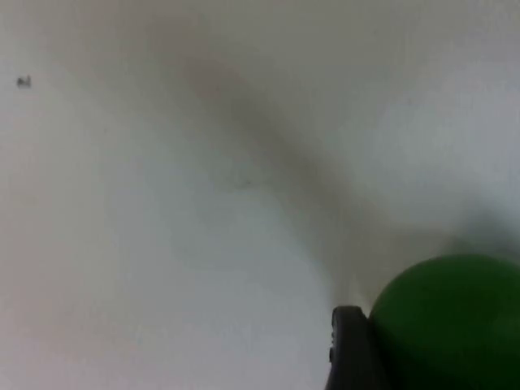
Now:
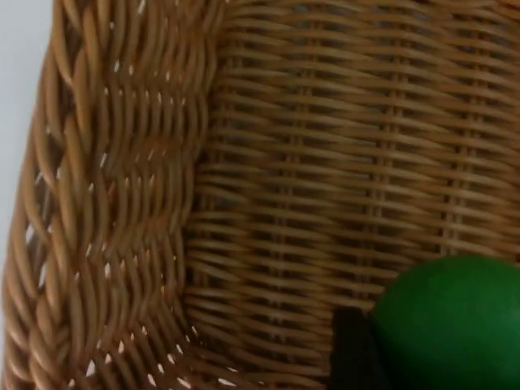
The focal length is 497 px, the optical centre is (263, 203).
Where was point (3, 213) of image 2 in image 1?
out of view
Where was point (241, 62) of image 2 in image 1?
out of view
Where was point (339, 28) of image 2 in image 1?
out of view
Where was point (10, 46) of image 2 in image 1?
out of view
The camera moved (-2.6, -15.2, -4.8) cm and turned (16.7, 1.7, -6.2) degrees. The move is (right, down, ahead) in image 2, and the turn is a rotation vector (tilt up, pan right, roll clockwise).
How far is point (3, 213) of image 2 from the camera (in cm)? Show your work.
In image 1: out of view, so can't triangulate
Depth by eye ≈ 19.0 cm
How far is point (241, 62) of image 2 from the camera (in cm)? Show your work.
In image 1: out of view, so can't triangulate
Depth by eye ≈ 17.4 cm
